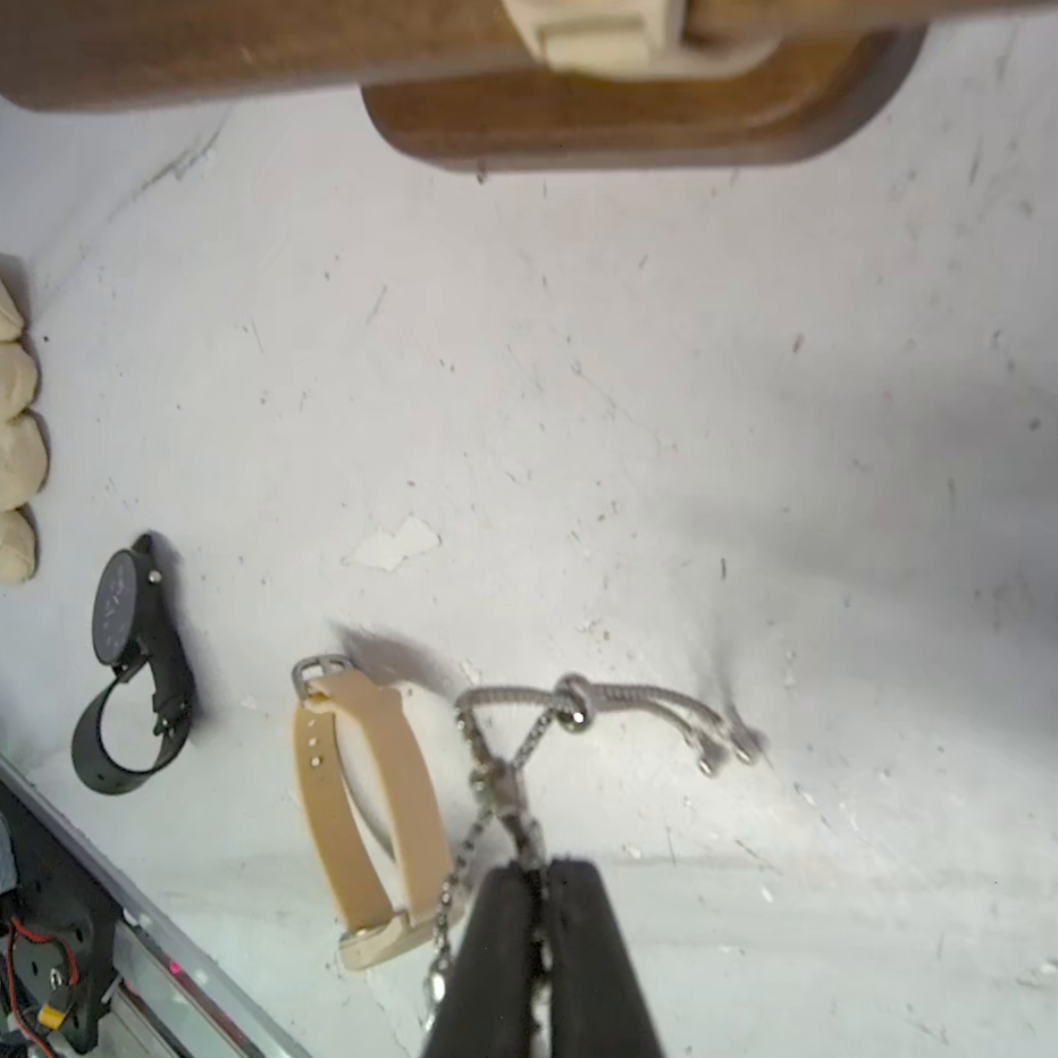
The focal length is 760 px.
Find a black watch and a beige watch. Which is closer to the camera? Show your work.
Black watch: at (134, 635), depth ≈ 27.1 cm
Beige watch: at (338, 696), depth ≈ 20.5 cm
Compare the depths: 20.5 < 27.1
Closer: beige watch
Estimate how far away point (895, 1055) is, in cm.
14.8
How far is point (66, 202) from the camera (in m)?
0.318
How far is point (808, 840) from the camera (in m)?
0.155
